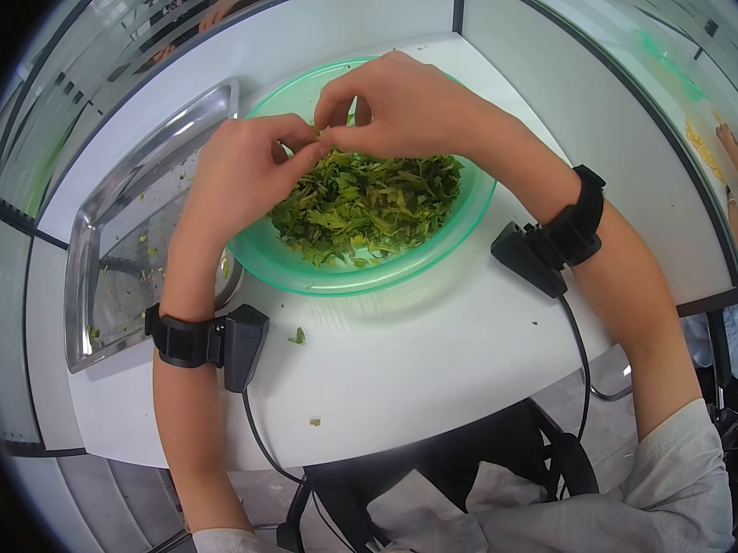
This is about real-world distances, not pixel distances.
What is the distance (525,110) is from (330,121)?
240 millimetres

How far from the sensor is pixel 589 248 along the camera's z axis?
13.8 centimetres

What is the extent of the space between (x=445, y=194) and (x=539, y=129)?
17.2cm

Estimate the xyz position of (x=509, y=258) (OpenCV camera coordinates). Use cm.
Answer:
(10.9, -1.4, 20.2)

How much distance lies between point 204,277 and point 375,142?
0.472 feet

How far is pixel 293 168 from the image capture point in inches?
7.58

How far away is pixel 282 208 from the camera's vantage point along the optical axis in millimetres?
237

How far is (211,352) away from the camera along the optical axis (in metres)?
0.192

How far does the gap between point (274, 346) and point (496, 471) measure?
1.090 ft

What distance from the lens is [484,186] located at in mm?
174

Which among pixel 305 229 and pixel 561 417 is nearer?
pixel 305 229

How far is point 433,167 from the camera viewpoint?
22.5 cm

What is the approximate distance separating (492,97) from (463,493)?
21.00 inches

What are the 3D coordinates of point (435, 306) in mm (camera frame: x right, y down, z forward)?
(56, 25, 234)

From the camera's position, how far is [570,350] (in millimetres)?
201

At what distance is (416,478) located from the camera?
334mm

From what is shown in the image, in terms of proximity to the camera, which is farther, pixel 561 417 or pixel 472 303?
pixel 561 417

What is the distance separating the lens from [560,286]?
0.627 feet

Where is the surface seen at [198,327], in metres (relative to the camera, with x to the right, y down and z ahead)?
(-0.126, 0.038, 0.179)

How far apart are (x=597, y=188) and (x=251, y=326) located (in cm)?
25.8
